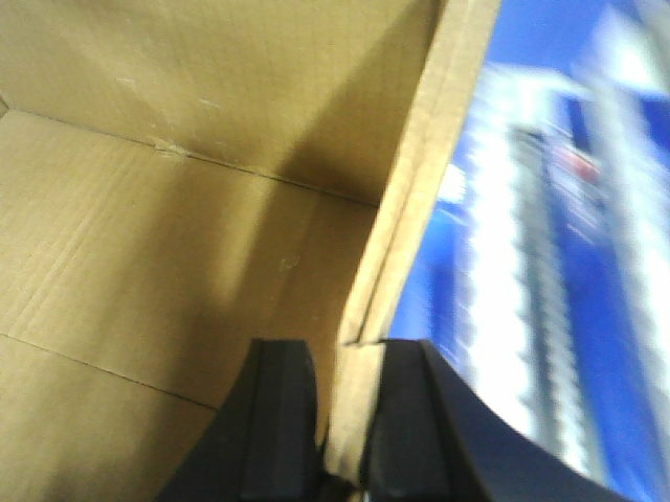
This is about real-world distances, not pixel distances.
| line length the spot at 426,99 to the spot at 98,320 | 24.8 cm |
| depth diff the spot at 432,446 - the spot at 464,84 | -3.3 cm |
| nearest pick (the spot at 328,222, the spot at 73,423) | the spot at 73,423 |
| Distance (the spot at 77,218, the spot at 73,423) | 13.2 cm |
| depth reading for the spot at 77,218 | 33.7 cm |
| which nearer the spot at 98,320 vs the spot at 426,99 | the spot at 426,99 |
